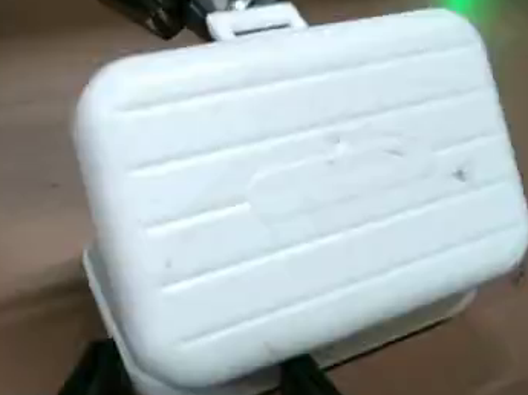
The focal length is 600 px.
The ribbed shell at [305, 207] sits 56 millimetres from the gripper's fingertips.
